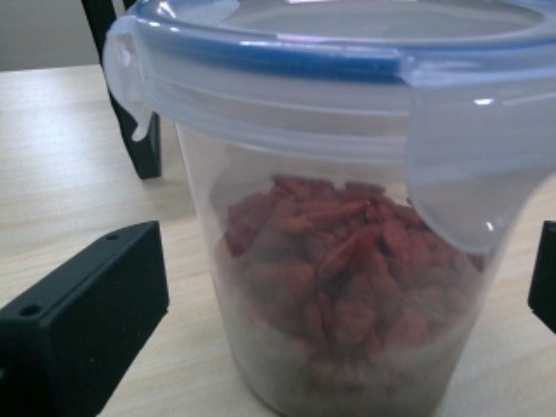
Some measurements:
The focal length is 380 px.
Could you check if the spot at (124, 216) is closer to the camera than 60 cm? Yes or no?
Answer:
Yes.
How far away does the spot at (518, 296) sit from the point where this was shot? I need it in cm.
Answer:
Estimated at 18.3 cm.
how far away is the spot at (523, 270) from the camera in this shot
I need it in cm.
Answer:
Around 19.8 cm.
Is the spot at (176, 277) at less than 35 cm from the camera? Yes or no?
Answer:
Yes.
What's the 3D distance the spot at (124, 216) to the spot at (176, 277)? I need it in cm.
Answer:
~7.6 cm
